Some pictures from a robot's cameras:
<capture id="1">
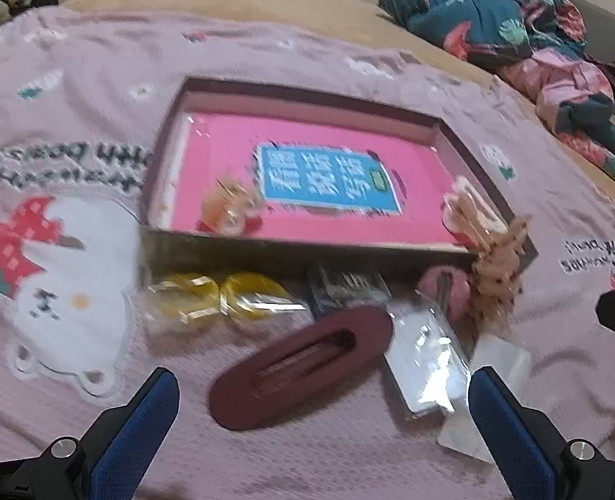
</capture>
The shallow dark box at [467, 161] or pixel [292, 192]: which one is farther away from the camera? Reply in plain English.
Of the pair the shallow dark box at [467, 161] and pixel [292, 192], the one farther out is the shallow dark box at [467, 161].
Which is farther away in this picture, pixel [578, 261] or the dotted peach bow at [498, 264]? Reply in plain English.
Seen from the camera, of pixel [578, 261] and the dotted peach bow at [498, 264] the further one is pixel [578, 261].
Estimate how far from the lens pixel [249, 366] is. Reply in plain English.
The range from the camera to pixel [249, 366] is 0.172 m.
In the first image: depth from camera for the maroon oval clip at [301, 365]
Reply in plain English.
The maroon oval clip at [301, 365] lies at roughly 0.179 m from the camera.
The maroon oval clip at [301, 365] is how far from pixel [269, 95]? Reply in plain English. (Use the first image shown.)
Pixel [269, 95] and the maroon oval clip at [301, 365] sit about 0.293 m from each other.
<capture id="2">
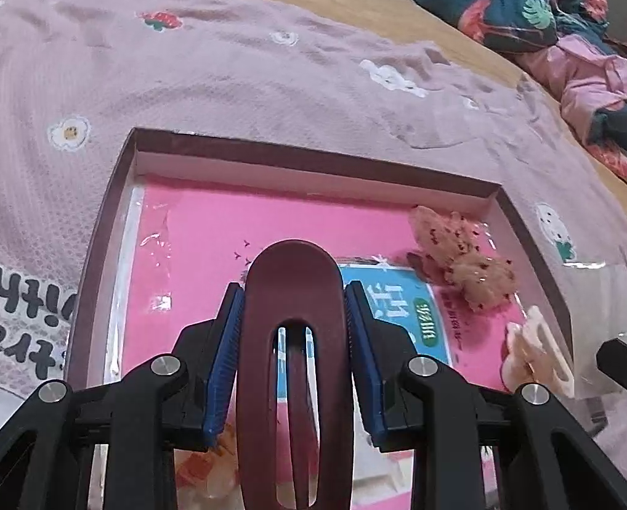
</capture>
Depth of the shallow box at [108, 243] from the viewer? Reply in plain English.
The camera sees the shallow box at [108, 243] at a depth of 0.175 m.
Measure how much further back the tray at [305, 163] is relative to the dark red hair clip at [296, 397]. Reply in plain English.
The distance from the camera to the tray at [305, 163] exceeds that to the dark red hair clip at [296, 397] by 0.146 m.
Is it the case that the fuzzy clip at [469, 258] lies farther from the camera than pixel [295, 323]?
yes
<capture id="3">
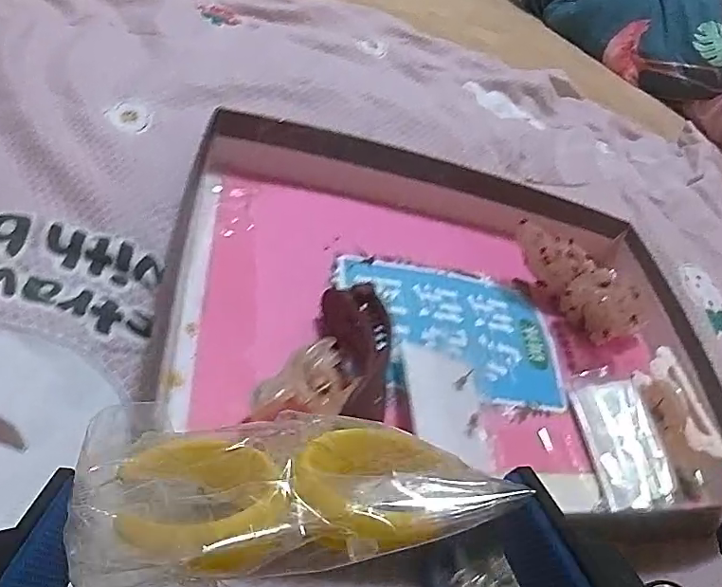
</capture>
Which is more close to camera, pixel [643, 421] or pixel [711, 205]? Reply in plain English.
Of pixel [643, 421] and pixel [711, 205], nearest the camera position is pixel [643, 421].
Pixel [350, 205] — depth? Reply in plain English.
Pixel [350, 205] sits 0.351 m from the camera.
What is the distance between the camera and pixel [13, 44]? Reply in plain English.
Pixel [13, 44] appears at a camera distance of 0.350 m.
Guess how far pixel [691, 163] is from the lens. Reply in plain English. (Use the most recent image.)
The range from the camera to pixel [691, 163] is 0.693 m.
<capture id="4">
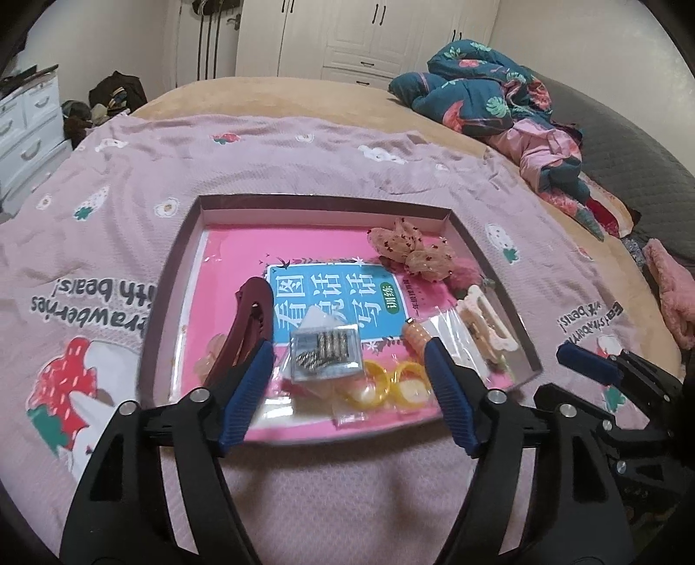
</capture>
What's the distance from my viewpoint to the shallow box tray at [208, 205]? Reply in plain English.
The camera depth at the shallow box tray at [208, 205] is 0.249 m.
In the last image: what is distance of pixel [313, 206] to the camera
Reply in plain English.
The z-distance from the camera to pixel [313, 206] is 0.281 m.
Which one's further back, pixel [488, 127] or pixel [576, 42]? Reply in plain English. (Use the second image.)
Comparing pixel [576, 42] and pixel [488, 127], the more distant object is pixel [576, 42].
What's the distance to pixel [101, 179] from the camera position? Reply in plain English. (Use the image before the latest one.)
The z-distance from the camera to pixel [101, 179] is 0.281 m.
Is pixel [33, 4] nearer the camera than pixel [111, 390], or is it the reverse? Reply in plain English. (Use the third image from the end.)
Checking pixel [33, 4] against pixel [111, 390], the one with less depth is pixel [111, 390].
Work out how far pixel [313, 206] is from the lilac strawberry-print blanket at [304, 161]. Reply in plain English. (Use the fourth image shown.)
The estimated distance from the lilac strawberry-print blanket at [304, 161] to pixel [313, 206] is 0.146 m.
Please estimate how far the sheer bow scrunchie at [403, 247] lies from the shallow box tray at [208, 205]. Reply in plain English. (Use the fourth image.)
The real-world distance between the sheer bow scrunchie at [403, 247] and the shallow box tray at [208, 205] is approximately 0.207 m.
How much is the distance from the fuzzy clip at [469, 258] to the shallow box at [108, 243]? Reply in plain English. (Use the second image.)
The direct distance between the fuzzy clip at [469, 258] and the shallow box at [108, 243] works out to 0.218 m.
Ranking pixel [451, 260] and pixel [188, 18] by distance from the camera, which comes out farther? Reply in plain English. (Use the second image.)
Looking at pixel [451, 260] and pixel [188, 18], the one further back is pixel [188, 18].
